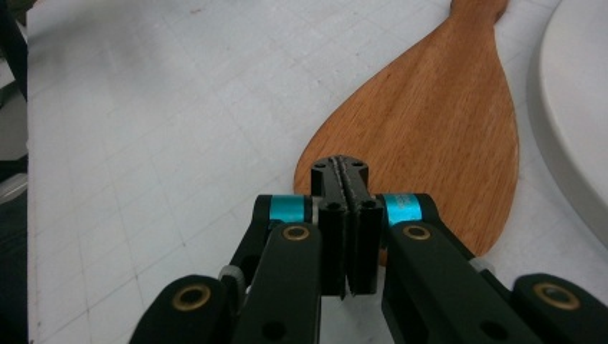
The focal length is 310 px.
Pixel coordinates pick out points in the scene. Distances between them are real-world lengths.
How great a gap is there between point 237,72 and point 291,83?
40 mm

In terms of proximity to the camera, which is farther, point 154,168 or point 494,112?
point 154,168

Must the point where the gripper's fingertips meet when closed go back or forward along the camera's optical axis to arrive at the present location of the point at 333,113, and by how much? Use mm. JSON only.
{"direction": "forward", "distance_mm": 26}

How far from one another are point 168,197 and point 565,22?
0.186 meters

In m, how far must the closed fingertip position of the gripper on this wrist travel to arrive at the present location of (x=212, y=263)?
0.055

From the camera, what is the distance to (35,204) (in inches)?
6.81

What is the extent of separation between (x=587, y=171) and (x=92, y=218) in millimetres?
203

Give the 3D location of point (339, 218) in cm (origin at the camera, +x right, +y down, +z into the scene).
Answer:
(0.8, 1.1, 7.2)

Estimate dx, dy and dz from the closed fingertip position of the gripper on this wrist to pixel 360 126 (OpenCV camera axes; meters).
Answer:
(0.015, -0.025, 0.018)

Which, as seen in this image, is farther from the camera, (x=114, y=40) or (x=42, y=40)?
(x=42, y=40)

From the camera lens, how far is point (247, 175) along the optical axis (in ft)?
0.468

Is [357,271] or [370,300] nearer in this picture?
[357,271]

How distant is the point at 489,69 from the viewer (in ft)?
0.422

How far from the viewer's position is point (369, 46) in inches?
6.52

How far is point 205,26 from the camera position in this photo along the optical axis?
224mm

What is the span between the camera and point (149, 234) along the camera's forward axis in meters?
0.140

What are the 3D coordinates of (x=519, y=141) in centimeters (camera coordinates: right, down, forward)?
(8.0, -1.1, 11.6)

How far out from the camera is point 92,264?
0.460 feet

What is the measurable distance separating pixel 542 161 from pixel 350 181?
0.253ft

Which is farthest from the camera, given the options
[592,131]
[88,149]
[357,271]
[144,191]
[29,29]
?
[29,29]

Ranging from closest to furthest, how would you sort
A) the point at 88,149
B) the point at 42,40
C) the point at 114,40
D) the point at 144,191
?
the point at 144,191 → the point at 88,149 → the point at 114,40 → the point at 42,40

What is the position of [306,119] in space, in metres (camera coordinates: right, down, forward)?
(0.001, -0.025, 0.151)

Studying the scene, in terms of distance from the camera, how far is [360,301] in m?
0.102

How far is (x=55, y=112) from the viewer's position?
0.219 meters

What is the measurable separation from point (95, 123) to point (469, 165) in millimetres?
213

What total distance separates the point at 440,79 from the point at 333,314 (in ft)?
0.340

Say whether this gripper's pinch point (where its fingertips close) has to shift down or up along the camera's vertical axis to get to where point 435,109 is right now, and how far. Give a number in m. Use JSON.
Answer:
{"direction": "up", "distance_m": 0.031}
